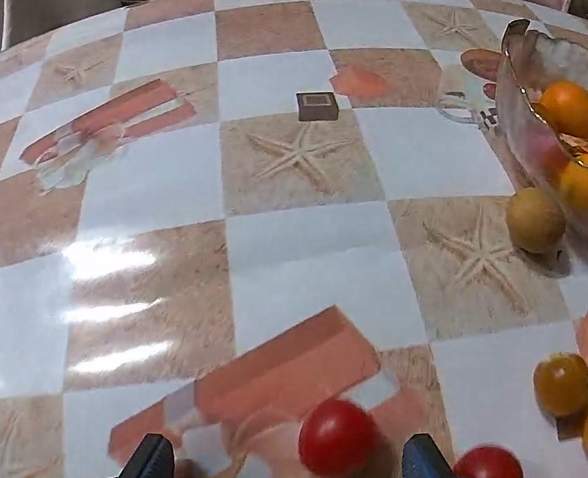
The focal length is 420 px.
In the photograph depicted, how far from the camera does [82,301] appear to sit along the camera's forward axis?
0.482 feet

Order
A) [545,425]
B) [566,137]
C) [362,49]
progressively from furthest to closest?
[362,49] → [566,137] → [545,425]

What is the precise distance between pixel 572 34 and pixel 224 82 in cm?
30.4

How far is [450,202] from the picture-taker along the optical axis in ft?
0.56

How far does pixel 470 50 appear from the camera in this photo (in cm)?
24.5

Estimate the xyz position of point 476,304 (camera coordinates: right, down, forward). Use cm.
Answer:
(6.8, 2.2, 14.3)

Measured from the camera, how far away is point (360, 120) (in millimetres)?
199

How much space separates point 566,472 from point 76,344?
0.612 ft

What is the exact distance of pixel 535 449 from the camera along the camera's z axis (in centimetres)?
11.2

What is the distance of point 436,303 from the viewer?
14.4 cm

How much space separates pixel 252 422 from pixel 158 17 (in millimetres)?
281

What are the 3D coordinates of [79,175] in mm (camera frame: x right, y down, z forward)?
(-104, -36, 186)

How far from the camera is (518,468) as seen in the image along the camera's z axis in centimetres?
9.5

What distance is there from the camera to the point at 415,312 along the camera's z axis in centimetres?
14.2

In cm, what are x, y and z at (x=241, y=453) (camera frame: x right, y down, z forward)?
(-1.6, 6.6, 11.5)

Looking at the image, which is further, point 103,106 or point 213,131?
point 103,106

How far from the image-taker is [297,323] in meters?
0.14

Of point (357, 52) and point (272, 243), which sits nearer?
point (272, 243)

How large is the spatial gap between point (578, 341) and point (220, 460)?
5.58 inches

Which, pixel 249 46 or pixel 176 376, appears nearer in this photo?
pixel 176 376

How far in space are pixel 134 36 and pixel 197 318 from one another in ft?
0.73

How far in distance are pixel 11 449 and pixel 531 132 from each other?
0.772 ft

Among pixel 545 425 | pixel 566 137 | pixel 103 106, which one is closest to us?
pixel 545 425
